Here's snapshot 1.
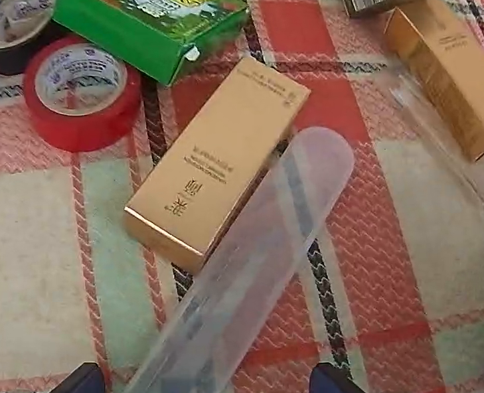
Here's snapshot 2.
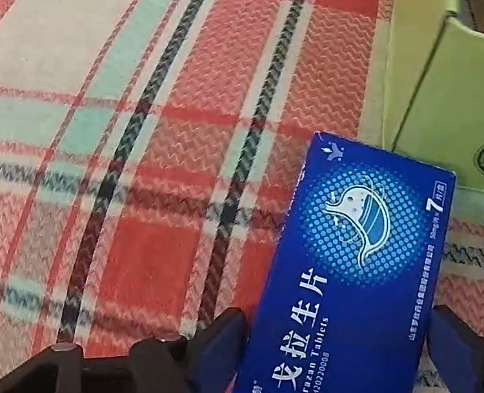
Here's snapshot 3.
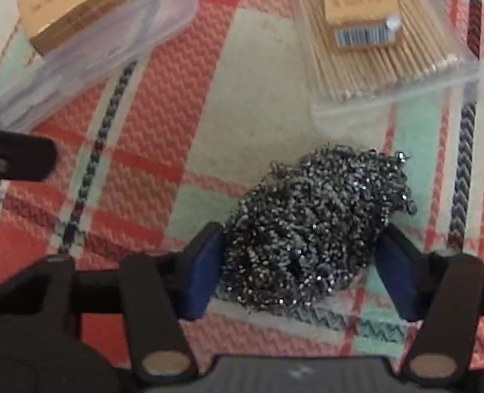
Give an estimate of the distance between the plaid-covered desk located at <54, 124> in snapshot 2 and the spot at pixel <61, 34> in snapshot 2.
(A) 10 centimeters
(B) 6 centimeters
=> B
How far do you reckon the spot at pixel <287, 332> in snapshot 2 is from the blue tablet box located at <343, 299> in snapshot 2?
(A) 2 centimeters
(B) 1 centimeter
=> A
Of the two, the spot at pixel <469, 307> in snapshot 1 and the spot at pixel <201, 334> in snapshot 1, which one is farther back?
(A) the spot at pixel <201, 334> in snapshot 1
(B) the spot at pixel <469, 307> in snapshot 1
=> B
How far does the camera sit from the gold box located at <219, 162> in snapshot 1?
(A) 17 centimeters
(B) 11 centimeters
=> A
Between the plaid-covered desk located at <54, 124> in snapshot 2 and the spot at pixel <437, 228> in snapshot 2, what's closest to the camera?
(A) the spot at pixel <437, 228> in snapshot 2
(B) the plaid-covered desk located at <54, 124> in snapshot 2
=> A
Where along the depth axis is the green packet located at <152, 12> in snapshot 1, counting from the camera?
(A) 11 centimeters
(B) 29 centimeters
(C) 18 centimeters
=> C
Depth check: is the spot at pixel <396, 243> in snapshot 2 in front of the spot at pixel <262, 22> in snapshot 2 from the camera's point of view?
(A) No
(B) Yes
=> B
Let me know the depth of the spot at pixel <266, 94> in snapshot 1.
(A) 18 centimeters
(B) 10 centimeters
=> A
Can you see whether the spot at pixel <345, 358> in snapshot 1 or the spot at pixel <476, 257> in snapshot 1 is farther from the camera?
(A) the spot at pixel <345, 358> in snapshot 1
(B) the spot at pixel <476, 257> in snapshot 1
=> B
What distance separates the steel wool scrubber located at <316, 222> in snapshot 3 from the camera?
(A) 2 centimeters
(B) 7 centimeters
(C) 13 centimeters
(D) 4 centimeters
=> C
